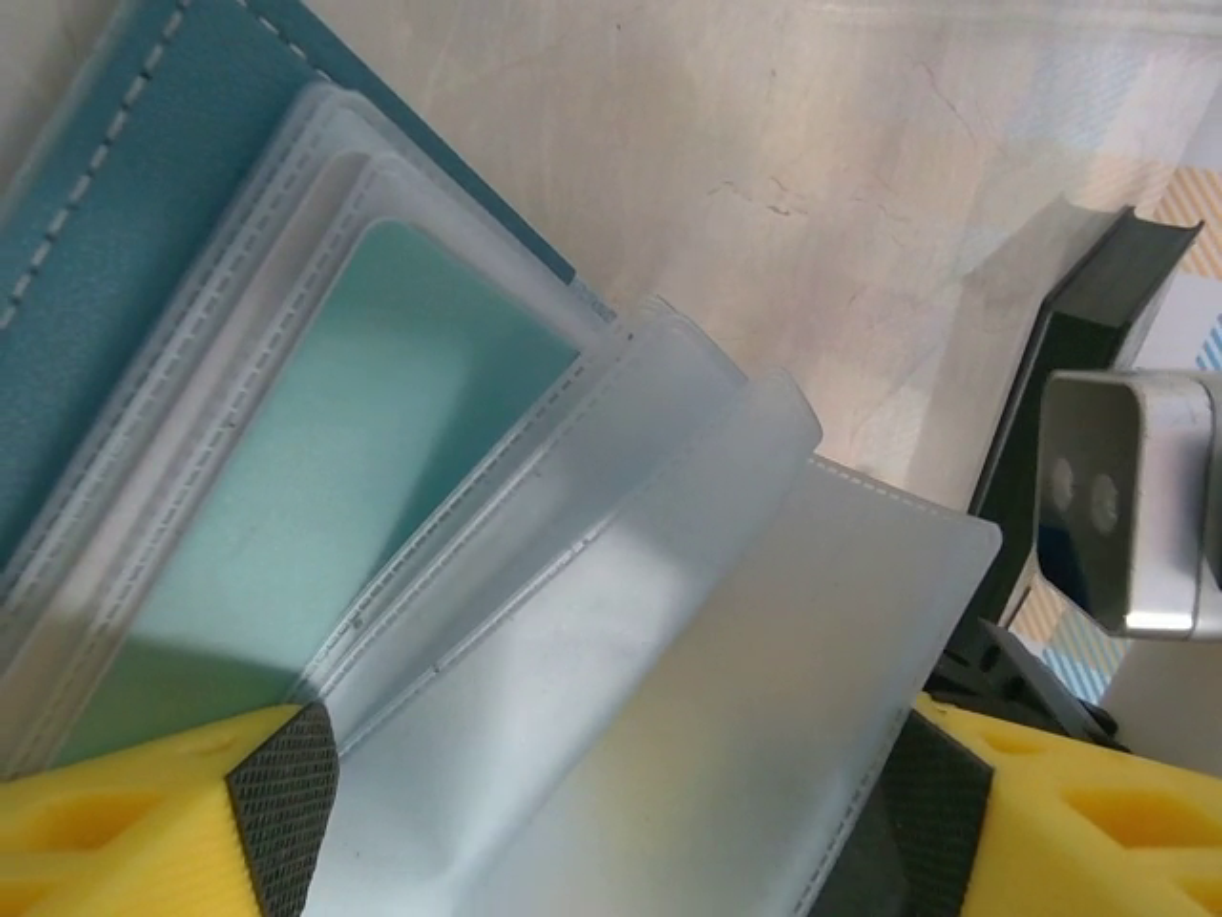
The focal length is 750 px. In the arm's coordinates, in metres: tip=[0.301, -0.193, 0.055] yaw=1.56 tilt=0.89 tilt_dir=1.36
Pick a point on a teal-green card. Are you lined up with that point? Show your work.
Teal-green card: pixel (316, 507)
Where the gripper would land if it went straight down: (520, 683)
Error right in the picture ≈ -0.013 m
Error up in the picture ≈ 0.031 m
Picture right, in the arm's axes = (cos(yaw), sin(yaw)) = (cos(1.56), sin(1.56)) = (0.011, 1.000)
Picture up, in the arm's axes = (-sin(yaw), cos(yaw)) = (-1.000, 0.011)
Move = error right × picture right + error up × picture up = -0.013 × (0.011, 1.000) + 0.031 × (-1.000, 0.011) = (-0.031, -0.013) m
New position = tip + move = (0.301, -0.193) + (-0.031, -0.013) = (0.270, -0.206) m
Distance to move = √((-0.031)² + (-0.013)²) = 0.034 m
Lined up (within 0.02 m)? 0.034 ≥ 0.02, so no
